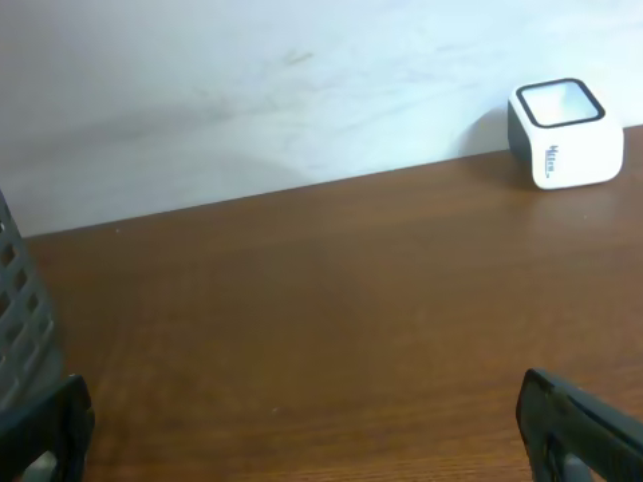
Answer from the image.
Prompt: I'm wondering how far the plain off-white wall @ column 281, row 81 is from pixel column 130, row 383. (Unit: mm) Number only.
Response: 401

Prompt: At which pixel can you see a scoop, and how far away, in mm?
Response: not found

